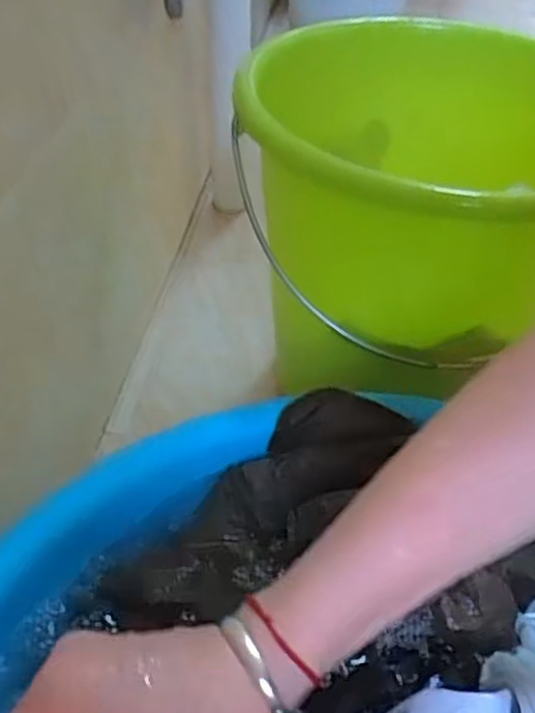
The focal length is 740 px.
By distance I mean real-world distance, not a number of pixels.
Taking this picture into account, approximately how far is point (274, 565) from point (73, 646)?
16.1cm

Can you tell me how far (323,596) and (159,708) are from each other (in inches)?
2.91

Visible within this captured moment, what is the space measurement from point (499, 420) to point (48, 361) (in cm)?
34.4

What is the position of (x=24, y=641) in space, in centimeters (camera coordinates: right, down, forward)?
(-13.2, 15.6, 40.6)

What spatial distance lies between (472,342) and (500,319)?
2.6 cm

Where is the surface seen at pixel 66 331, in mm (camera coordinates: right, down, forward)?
(-151, -18, 570)

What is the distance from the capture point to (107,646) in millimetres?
292

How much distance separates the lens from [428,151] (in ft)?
2.456

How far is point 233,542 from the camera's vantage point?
0.440 m

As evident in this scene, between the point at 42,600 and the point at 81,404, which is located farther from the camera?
the point at 81,404

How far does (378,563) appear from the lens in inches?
11.44

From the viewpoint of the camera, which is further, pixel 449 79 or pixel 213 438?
pixel 449 79

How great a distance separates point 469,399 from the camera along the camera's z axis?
0.310m

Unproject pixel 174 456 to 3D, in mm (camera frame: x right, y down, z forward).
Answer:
(-58, 63, 461)

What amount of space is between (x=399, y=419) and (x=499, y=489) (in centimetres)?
16.9

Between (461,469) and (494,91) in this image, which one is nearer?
(461,469)

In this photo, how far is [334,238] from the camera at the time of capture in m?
0.476

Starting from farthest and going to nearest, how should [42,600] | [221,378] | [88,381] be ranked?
1. [221,378]
2. [88,381]
3. [42,600]

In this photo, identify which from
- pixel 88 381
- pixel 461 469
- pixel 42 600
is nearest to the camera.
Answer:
pixel 461 469

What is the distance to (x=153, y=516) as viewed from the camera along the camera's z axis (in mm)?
458

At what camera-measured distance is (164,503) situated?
0.461 m

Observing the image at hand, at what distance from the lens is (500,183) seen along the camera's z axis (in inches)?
30.41

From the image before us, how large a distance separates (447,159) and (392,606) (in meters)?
0.563
